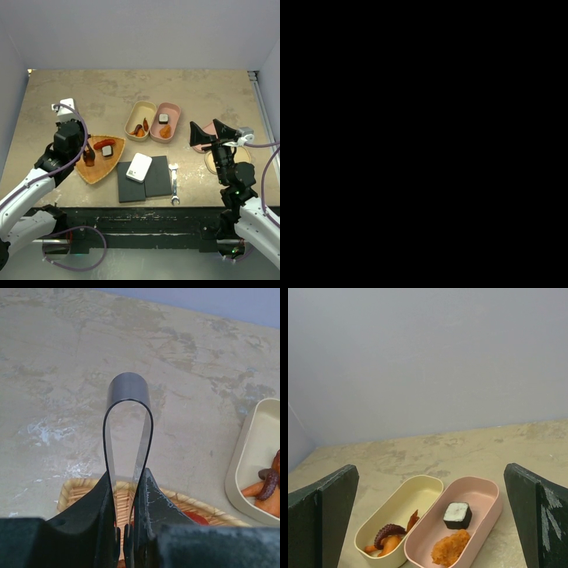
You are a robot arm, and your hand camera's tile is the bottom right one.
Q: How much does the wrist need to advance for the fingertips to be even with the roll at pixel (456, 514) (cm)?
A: 11.0 cm.
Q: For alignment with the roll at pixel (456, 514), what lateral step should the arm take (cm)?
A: 4.0 cm to the right.
